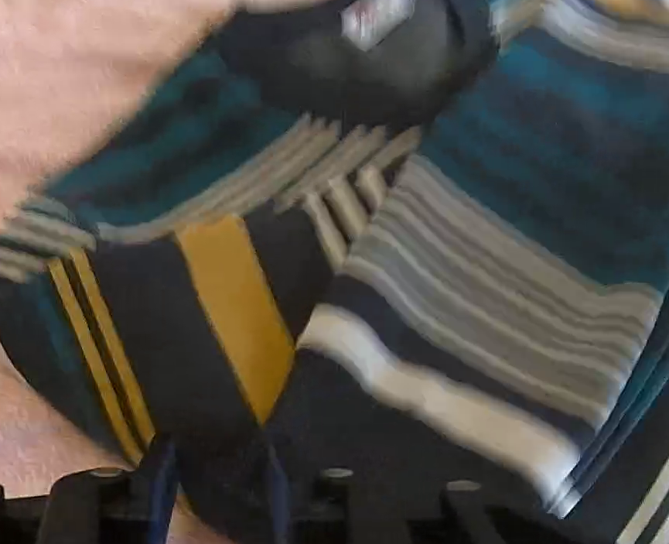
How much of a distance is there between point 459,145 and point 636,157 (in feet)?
0.274

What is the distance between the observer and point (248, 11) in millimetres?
240

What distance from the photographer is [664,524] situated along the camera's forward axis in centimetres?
16.0

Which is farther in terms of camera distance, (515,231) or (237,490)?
(515,231)

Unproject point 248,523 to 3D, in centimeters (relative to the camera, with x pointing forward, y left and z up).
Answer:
(14.6, 2.2, -6.9)

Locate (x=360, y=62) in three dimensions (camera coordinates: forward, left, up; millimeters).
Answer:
(237, -13, 90)

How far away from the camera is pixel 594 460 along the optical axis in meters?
0.168

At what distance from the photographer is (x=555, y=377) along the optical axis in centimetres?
17.3

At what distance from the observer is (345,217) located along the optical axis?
7.77 inches

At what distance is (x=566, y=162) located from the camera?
21.7cm

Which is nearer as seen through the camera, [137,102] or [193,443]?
[193,443]

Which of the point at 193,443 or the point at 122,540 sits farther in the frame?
the point at 193,443

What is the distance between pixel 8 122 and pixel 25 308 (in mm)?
89

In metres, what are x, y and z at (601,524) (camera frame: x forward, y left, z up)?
(0.158, -0.089, -0.077)

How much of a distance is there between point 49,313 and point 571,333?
0.169 metres

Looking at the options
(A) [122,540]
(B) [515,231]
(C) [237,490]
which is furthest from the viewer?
(B) [515,231]

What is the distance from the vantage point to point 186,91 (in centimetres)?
21.6

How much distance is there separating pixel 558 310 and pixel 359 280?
70mm

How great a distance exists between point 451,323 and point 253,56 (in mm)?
136

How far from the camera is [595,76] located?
0.811 feet

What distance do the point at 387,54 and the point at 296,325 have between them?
0.135 meters

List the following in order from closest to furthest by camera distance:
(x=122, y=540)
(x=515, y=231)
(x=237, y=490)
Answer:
(x=122, y=540) < (x=237, y=490) < (x=515, y=231)

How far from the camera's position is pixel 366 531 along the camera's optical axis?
0.080 metres
